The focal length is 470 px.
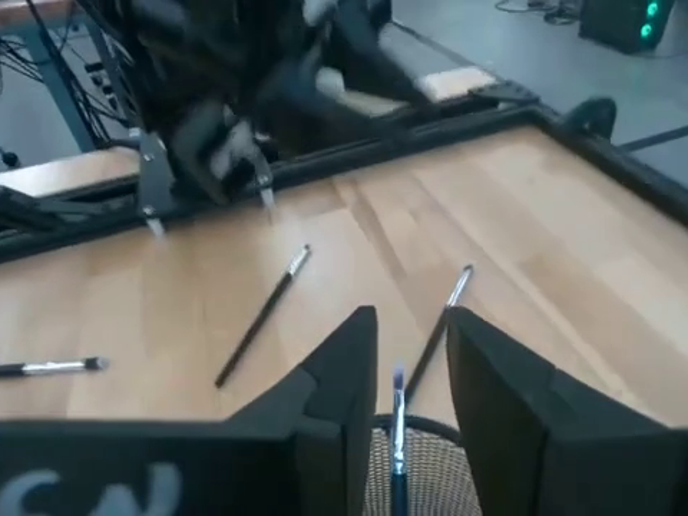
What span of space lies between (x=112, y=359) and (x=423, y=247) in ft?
0.83

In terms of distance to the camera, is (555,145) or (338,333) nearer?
(338,333)

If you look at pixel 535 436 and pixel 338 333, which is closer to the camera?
pixel 535 436

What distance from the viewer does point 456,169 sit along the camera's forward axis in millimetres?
496

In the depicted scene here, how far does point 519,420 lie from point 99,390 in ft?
1.06

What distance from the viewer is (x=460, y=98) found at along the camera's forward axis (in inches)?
23.42

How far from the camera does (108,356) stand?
0.34 metres

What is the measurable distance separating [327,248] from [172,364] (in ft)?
0.52

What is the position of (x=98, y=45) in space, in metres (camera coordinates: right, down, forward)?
(-0.180, -0.156, 0.353)

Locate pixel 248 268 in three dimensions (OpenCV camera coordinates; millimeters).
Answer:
(-80, 9, 403)

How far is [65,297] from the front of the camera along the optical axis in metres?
0.40

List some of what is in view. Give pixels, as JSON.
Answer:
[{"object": "thin brush", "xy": [397, 410]}]

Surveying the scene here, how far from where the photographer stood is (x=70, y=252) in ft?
1.48

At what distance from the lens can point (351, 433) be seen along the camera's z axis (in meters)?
0.07

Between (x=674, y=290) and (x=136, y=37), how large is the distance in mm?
430

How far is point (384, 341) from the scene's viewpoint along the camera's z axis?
325 mm

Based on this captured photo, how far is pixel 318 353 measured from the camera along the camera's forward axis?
80mm

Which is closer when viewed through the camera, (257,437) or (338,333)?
(257,437)
